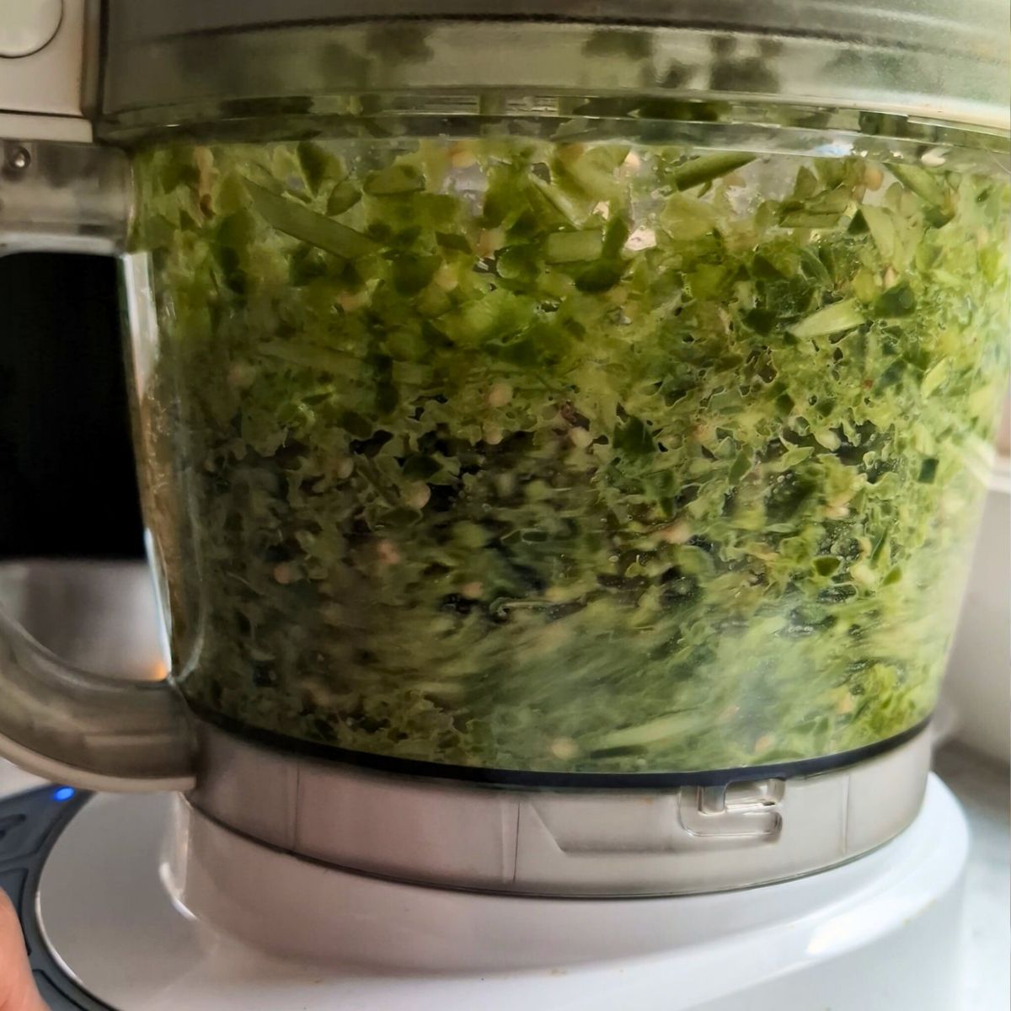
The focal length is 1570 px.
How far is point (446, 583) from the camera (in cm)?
31.2
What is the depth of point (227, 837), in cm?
34.4
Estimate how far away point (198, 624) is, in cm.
34.8
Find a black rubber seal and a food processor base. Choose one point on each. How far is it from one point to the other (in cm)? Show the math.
Black rubber seal: pixel (563, 778), depth ≈ 32.2 cm
Food processor base: pixel (481, 933), depth ≈ 32.4 cm
Offset in the image plane ≈ 3.7 cm
Depth offset = 32.4 − 32.2 = 0.2 cm
Straight-line distance = √(offset in the image plane² + depth offset²) = √(3.7² + 0.2²) = 3.7 cm
